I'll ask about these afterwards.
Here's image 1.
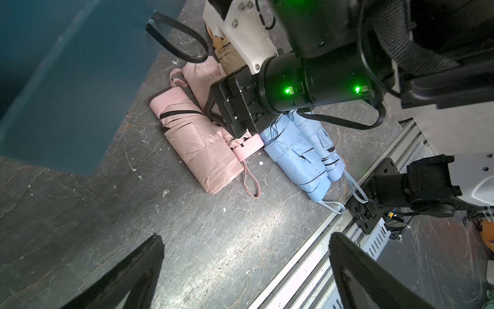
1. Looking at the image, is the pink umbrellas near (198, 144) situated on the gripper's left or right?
left
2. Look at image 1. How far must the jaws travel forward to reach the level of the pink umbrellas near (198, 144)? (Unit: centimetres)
about 15.5 cm
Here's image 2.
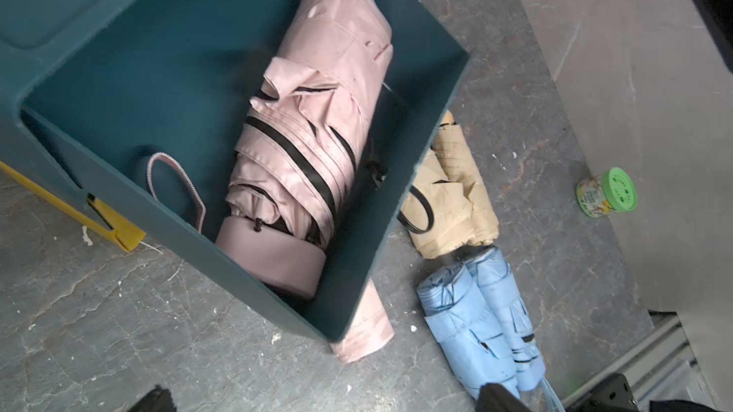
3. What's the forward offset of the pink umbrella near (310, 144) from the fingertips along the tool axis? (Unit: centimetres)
about 9.8 cm
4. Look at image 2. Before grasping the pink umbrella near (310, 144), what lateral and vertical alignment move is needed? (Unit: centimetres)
0.7 cm to the left; 4.7 cm up
